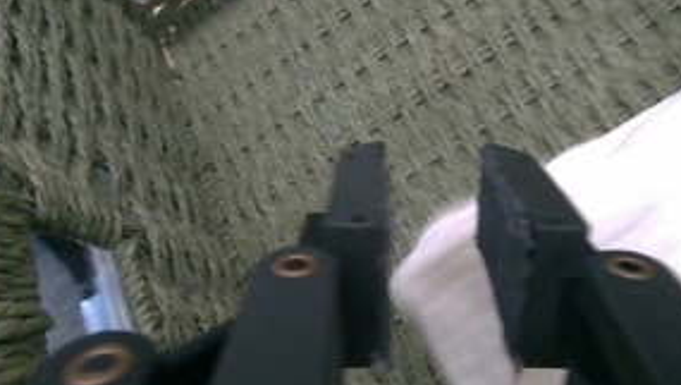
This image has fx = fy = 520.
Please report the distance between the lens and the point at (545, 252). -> Roughly 7.7 cm.
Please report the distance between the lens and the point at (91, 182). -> Roughly 15.6 cm.
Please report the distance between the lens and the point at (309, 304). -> Roughly 7.0 cm.
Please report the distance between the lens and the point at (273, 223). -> Roughly 21.2 cm.
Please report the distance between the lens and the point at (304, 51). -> Roughly 23.2 cm.
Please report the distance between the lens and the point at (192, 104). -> Roughly 24.7 cm.
